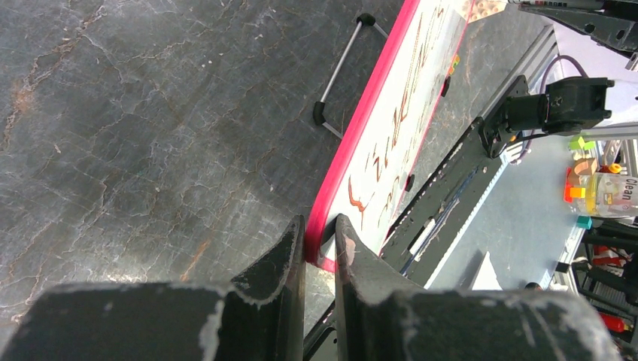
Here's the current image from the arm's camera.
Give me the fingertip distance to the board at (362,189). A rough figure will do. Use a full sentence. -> The board at (362,189) lies roughly 1 in from the fingertips.
